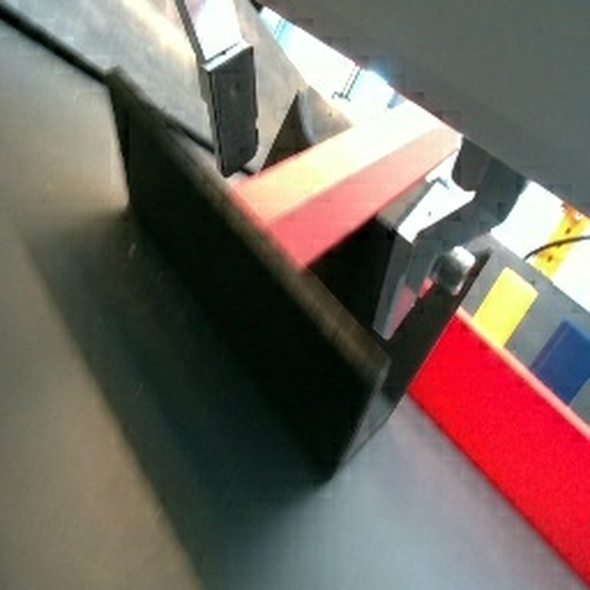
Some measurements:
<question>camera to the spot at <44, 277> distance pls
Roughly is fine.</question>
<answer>Depth: 0.09 m.</answer>
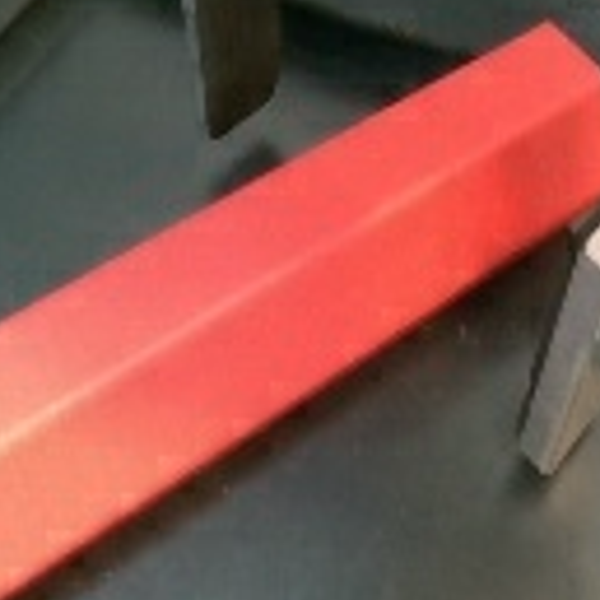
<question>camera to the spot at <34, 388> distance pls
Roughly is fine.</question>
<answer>Depth: 0.11 m.</answer>
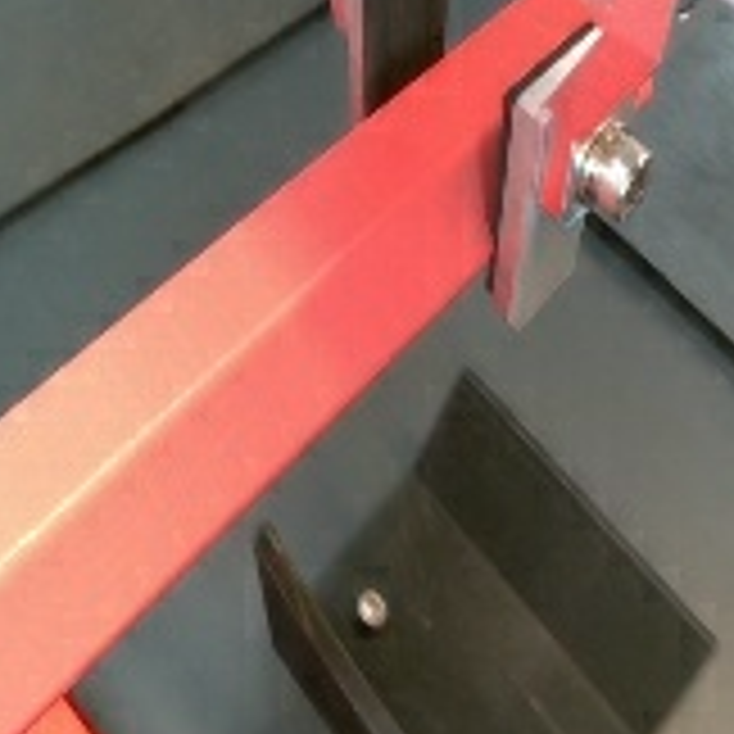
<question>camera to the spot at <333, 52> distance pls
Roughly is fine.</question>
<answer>Depth: 0.42 m.</answer>
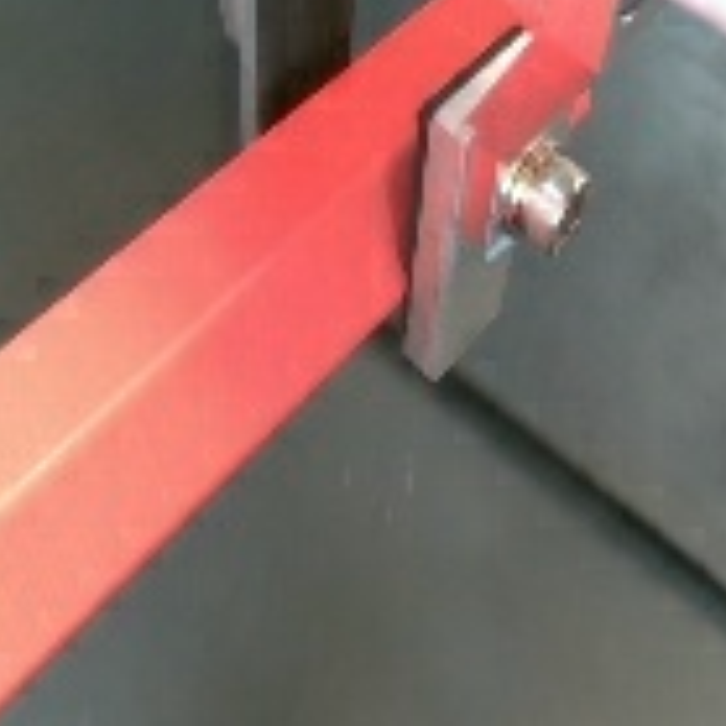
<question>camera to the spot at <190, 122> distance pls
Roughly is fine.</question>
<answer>Depth: 0.37 m.</answer>
